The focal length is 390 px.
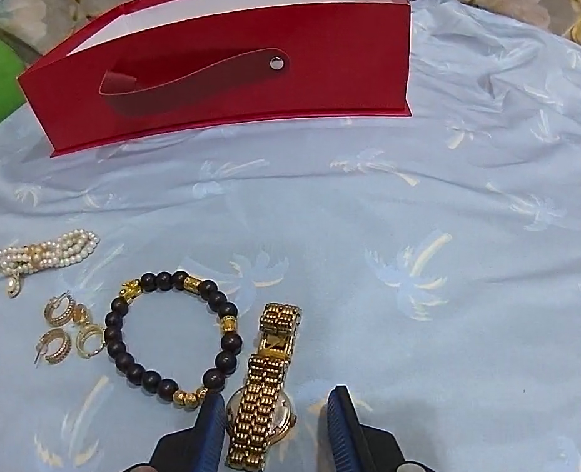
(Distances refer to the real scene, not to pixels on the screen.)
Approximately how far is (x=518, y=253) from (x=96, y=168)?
0.293 meters

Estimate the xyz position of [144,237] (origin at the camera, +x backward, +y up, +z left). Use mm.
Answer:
(-200, 1, 79)

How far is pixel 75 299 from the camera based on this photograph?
0.559 feet

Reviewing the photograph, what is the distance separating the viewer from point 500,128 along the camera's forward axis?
0.267 metres

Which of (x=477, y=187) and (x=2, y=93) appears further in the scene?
(x=2, y=93)

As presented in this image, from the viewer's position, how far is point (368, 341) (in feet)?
0.456

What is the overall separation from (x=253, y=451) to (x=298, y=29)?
254mm

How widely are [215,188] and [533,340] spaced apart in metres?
0.185

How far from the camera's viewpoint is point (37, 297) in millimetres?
175

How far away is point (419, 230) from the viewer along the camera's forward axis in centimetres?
18.2

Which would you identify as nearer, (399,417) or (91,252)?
(399,417)

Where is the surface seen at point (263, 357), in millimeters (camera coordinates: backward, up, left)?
(-128, -42, 9)

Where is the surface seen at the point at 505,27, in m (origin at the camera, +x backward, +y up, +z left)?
(-0.419, 0.302, -0.291)

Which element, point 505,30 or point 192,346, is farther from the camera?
point 505,30

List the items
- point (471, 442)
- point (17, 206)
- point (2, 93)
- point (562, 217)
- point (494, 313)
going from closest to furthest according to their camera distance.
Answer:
point (471, 442)
point (494, 313)
point (562, 217)
point (17, 206)
point (2, 93)

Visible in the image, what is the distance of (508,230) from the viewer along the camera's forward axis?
17.9 cm

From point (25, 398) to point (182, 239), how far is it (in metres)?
0.110

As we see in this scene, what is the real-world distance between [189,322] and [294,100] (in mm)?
201

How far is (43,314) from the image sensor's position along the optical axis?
16.6cm

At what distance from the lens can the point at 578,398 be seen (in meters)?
0.108

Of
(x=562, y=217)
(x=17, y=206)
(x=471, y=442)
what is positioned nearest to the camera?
(x=471, y=442)

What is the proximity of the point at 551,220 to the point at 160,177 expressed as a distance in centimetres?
24.3

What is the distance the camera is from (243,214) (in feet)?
0.672
